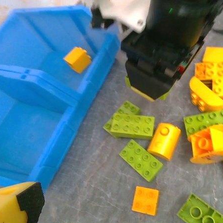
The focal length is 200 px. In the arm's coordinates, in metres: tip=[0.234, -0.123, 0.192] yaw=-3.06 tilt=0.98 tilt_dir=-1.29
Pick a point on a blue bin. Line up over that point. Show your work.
Blue bin: at (28, 84)
Spot straight below the gripper: (176, 211)
Offset right in the image ≈ -0.197 m
Offset up in the image ≈ 0.175 m
Image right, in the arm's axes = (cos(yaw), sin(yaw)) = (cos(-3.06), sin(-3.06)) = (-0.997, -0.082)
Image up, in the arm's axes = (-sin(yaw), cos(yaw)) = (0.082, -0.997)
Move = offset right · image right + offset up · image up = -0.197 · (-0.997, -0.082) + 0.175 · (0.082, -0.997) = (0.211, -0.158) m
New position = tip + move = (0.234, -0.123) + (0.211, -0.158) = (0.445, -0.281) m
Length of the move = √(0.211² + (-0.158)²) = 0.264 m
Lined up already (within 0.02 m)? 0.264 ≥ 0.02, so no
